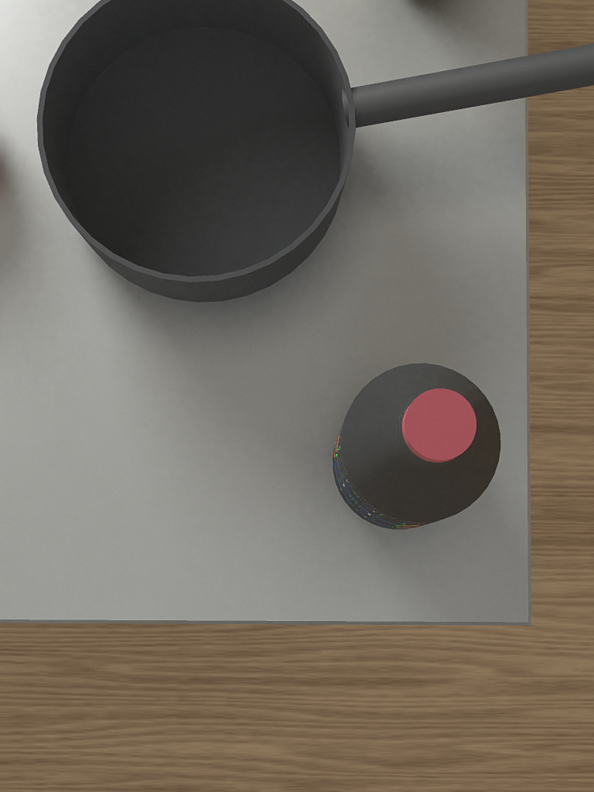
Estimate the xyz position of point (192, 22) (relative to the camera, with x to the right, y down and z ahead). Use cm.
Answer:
(-6.1, -21.6, 109.5)

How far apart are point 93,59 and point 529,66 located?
250 millimetres

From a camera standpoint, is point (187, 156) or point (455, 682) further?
point (455, 682)

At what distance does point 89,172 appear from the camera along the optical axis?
1.096 metres

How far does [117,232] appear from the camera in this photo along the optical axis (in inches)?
43.01

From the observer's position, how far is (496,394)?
1.089 metres

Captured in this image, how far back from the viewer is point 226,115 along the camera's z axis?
109.9cm

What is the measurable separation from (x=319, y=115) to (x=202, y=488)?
22.7 centimetres

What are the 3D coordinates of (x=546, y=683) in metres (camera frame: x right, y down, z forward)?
(0.221, 0.255, 1.676)

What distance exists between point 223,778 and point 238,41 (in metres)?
0.785

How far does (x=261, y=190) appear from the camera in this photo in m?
1.095

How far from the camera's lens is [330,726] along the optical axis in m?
1.671

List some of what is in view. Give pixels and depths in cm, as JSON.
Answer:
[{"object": "pot", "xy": [229, 134], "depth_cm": 109.8}]

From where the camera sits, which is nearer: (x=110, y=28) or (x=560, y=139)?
(x=110, y=28)

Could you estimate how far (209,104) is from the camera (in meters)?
1.100

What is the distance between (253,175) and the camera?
1096 mm

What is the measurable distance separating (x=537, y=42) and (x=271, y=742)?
67.7 cm

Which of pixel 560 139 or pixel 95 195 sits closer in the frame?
pixel 95 195
